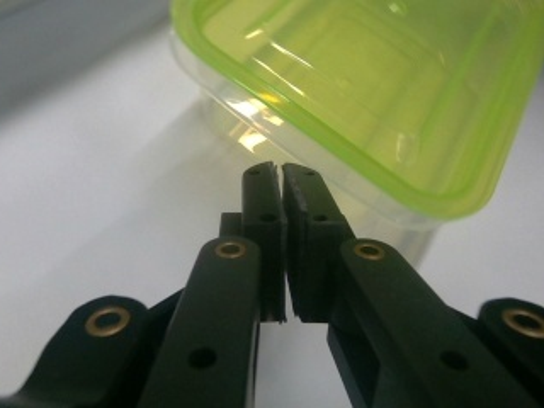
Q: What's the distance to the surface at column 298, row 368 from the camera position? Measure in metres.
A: 0.126
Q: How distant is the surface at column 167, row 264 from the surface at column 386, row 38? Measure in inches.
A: 6.6
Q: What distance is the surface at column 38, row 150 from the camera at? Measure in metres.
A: 0.128
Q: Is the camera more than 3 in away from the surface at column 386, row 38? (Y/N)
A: Y.
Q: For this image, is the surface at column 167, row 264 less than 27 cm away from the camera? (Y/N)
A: Y.
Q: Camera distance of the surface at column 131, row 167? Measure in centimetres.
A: 13.6
